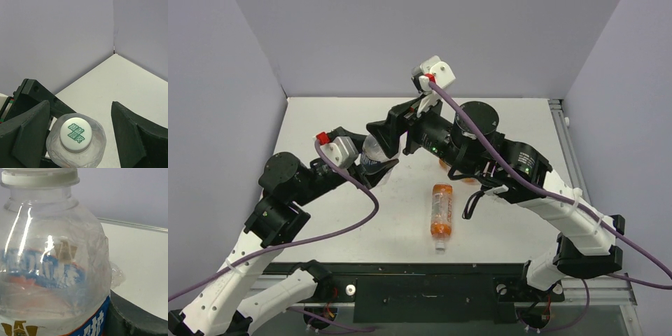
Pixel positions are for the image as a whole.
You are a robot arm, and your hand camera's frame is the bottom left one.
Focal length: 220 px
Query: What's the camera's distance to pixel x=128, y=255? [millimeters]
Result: 751 mm.
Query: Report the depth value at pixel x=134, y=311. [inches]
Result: 3.5 in.
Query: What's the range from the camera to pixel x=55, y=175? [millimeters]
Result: 76 mm.
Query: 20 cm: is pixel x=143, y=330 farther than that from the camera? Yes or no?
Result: No.
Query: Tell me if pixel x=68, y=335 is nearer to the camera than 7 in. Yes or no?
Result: Yes.
